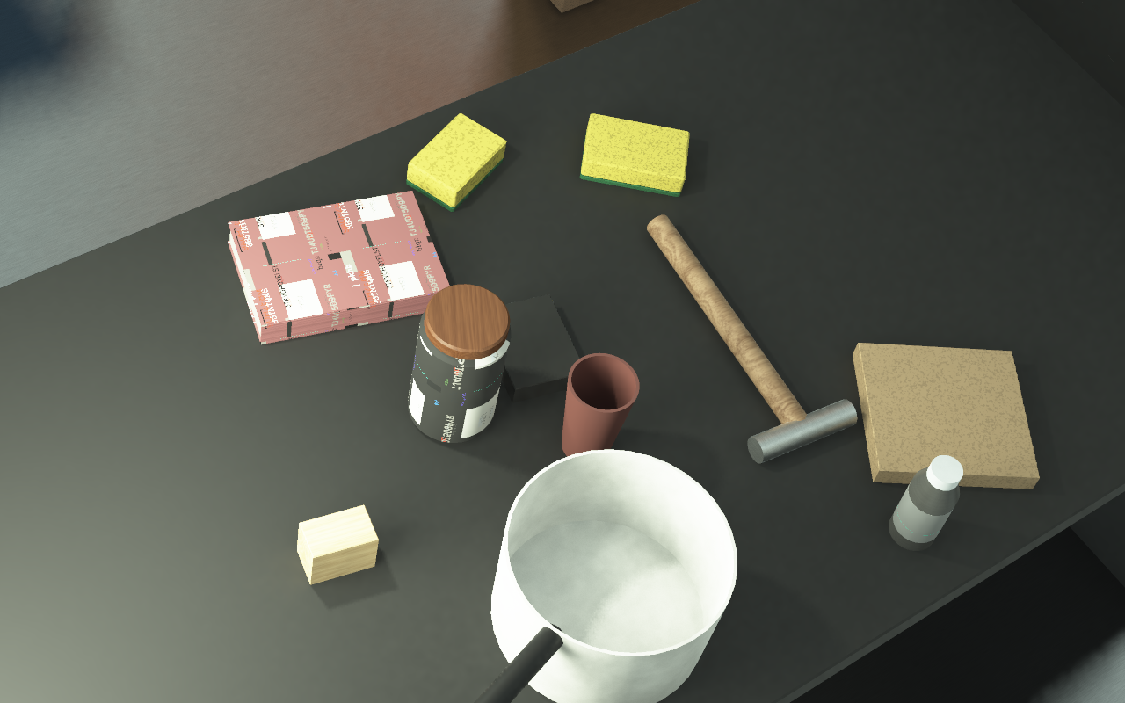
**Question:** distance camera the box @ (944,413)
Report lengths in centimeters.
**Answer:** 190 cm

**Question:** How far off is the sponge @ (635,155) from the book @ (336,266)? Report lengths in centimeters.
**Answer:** 35 cm

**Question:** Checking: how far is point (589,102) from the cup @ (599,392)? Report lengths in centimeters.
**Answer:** 42 cm

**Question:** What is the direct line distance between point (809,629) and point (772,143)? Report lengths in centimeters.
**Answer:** 59 cm

